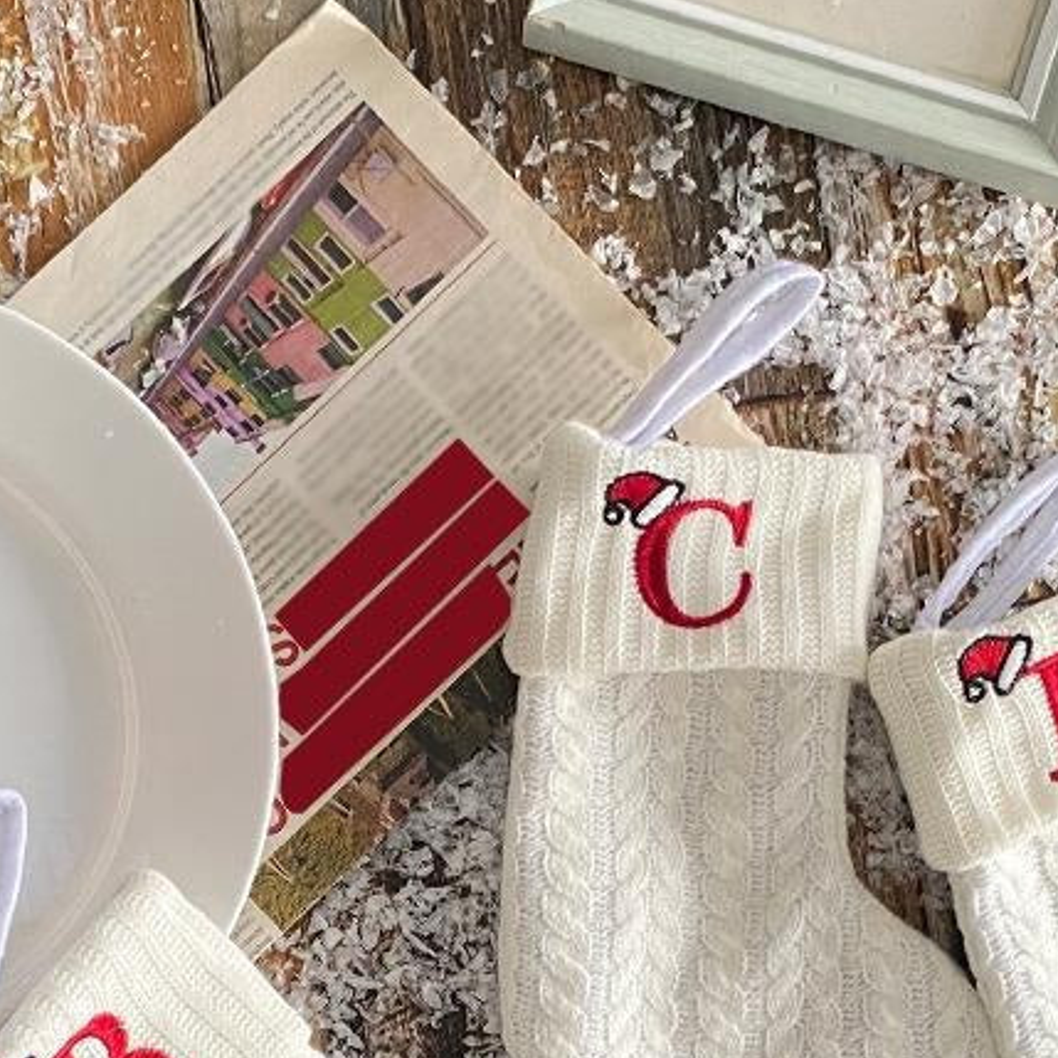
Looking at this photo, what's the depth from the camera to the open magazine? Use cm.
Estimated at 82.3 cm.
